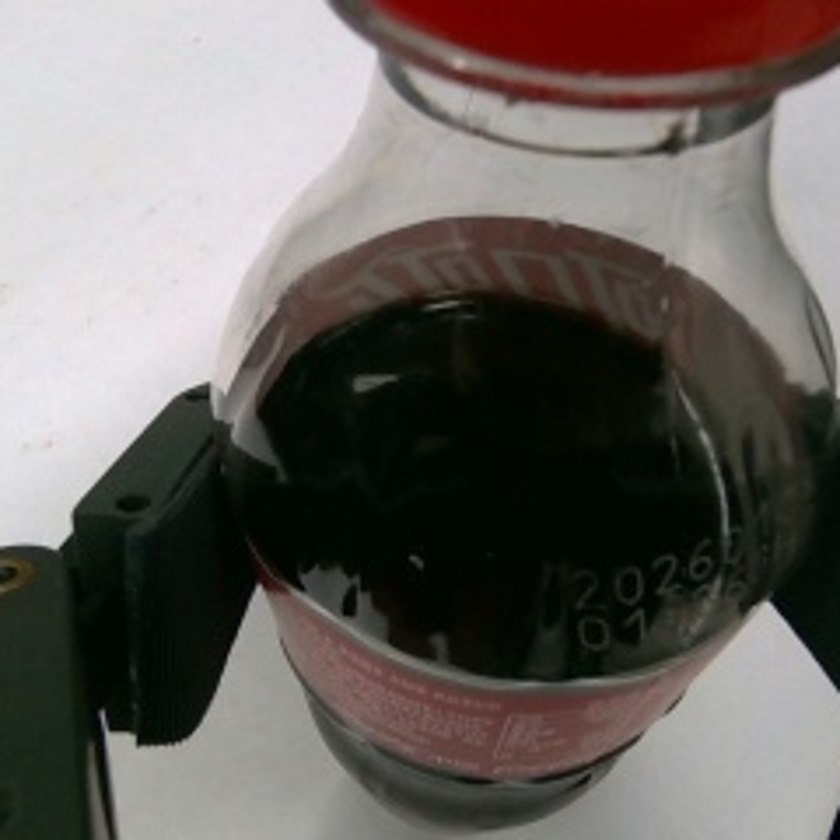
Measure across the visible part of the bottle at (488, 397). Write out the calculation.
Real size: about 6.7 cm
Opposite edges: (219, 372), (836, 431)
Size in pixels = sqrt((836 - 219)^2 + (431 - 372)^2) = 620 px
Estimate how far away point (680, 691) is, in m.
0.086
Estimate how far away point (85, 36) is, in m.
0.338
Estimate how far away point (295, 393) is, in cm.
7.3
